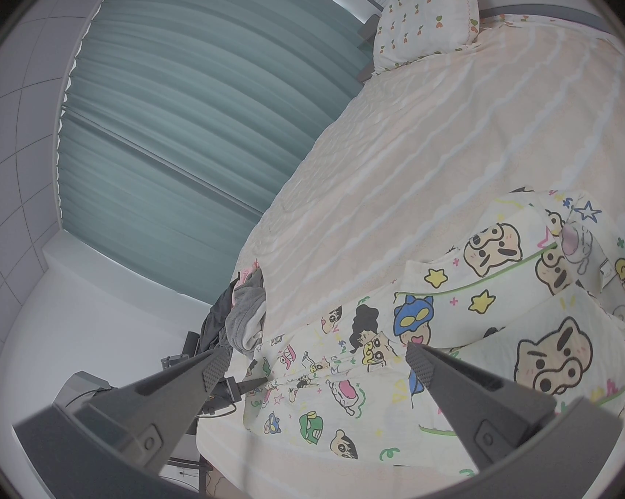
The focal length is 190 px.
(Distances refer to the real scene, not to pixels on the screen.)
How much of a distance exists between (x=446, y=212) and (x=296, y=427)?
0.354 m

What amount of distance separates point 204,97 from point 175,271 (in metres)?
1.863

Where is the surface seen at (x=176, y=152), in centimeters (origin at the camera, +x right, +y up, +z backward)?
(-109.1, 78.8, -123.2)

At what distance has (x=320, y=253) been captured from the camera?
16.19 inches

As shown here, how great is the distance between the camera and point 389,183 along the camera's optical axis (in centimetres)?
32.0

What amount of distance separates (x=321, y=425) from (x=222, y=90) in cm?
171.1

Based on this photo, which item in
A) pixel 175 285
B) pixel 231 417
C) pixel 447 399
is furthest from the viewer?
pixel 175 285

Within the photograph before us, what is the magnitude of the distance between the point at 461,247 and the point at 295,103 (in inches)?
57.42

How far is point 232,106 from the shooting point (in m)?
1.106

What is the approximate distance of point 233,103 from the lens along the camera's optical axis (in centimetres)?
109.3

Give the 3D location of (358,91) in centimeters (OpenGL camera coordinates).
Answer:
(33.2, 115.3, -111.8)

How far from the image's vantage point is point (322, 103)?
3.814 feet

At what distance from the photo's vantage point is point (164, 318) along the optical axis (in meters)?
1.902

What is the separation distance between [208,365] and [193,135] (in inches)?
66.44

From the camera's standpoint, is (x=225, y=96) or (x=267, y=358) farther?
(x=225, y=96)

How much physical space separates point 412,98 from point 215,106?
1.357 m

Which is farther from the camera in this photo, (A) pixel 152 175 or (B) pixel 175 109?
(A) pixel 152 175

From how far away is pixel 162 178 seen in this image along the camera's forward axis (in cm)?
132.0

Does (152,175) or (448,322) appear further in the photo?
(152,175)

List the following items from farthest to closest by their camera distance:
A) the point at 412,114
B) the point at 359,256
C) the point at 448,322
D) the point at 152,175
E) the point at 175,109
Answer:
the point at 152,175
the point at 175,109
the point at 412,114
the point at 359,256
the point at 448,322

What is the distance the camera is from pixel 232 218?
1640 mm

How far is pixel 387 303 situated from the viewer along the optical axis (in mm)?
194

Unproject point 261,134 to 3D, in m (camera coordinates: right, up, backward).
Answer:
(-0.374, 0.854, -1.258)
